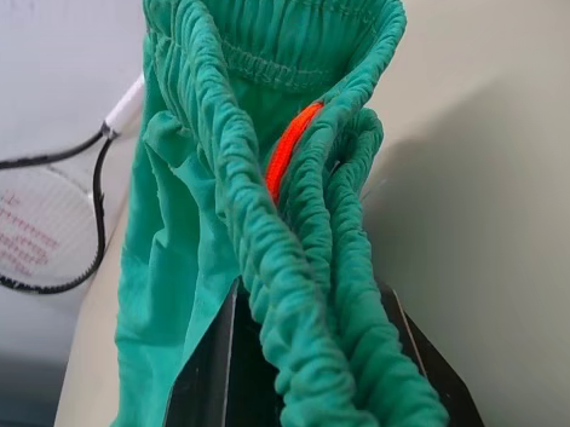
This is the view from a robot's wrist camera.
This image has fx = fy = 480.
Depth to the spot at pixel (218, 101), please. (Unit: cm) Answer in a sentence.
Looking through the camera, the spot at pixel (218, 101) is about 7.4 centimeters away.
I'm wondering how far the spot at pixel (454, 143) is from the gathered waistband at pixel (298, 248). (Unit: cm) Answer in a sentence.
Measured point to point, the gathered waistband at pixel (298, 248) and the spot at pixel (454, 143) are 8.4 centimeters apart.
Work out how far the spot at pixel (38, 241) is from the camera's viewpoint. (Unit: cm) Answer in a sentence.
Along the camera's viewing axis, the spot at pixel (38, 241) is 79.2 centimeters out.
Please give distance of the spot at pixel (38, 241) from the spot at pixel (234, 145). (Unit: cm) Answer in a sentence.
The vector from the spot at pixel (38, 241) to the spot at pixel (234, 145) has a length of 83.4 centimeters.
